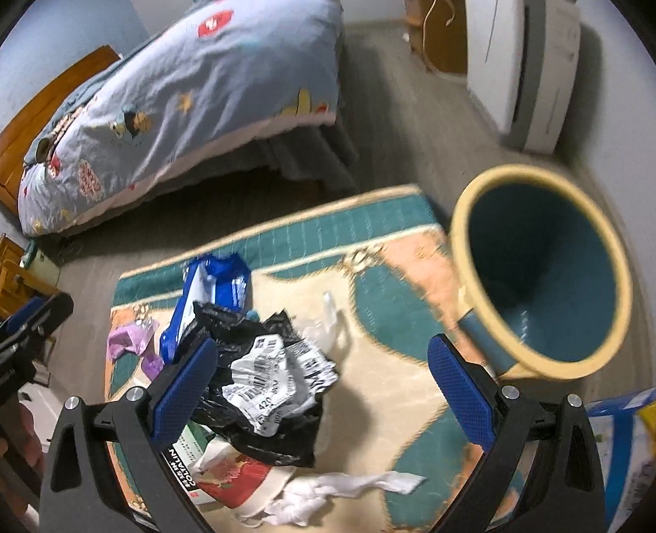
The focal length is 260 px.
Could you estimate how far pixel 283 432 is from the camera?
146 millimetres

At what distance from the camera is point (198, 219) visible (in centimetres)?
73.0

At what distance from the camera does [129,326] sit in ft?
0.90

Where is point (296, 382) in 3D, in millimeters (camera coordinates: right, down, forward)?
(-20, 75, 157)

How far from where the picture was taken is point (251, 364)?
0.16 metres

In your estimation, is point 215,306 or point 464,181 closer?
point 215,306

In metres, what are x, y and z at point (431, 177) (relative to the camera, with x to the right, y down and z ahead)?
(0.268, -0.230, 0.613)

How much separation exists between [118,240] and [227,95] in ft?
2.85

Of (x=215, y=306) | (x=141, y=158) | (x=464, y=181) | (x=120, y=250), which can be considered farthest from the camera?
(x=120, y=250)

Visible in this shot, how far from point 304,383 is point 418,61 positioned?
5.176 feet

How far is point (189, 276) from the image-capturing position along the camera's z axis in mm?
261

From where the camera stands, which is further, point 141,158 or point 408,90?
point 408,90

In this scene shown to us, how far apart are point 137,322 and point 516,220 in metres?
0.58

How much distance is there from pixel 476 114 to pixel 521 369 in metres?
0.93

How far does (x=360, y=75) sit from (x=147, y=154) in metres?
1.06

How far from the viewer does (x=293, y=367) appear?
0.17 meters

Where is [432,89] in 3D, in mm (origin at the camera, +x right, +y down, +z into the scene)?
(442, -743, 851)

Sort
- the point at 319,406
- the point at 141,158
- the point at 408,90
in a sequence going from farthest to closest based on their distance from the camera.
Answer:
the point at 408,90 → the point at 141,158 → the point at 319,406

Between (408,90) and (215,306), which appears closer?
(215,306)

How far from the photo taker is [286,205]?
667 mm

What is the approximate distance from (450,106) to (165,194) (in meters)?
1.15

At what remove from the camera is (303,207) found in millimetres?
648

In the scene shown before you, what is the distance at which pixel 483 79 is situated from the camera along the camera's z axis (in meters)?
0.59
